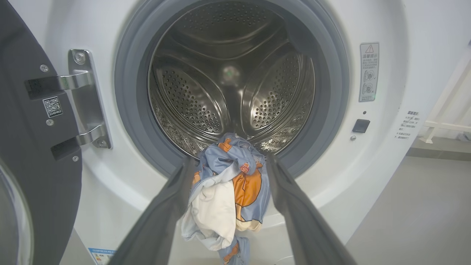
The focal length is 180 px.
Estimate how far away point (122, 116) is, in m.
0.248
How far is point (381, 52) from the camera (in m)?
0.225
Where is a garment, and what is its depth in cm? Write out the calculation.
Position in the image: (231, 160)
Edges: (213, 250), (245, 140)
Size in the image = √((245 - 213)² + (250 - 140)²) = 115 px
Real size ≈ 18.9 cm
Depth = focal length × real size / size in the image = 180 × 18.9 / 115 = 29.6 cm
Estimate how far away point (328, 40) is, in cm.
21.4
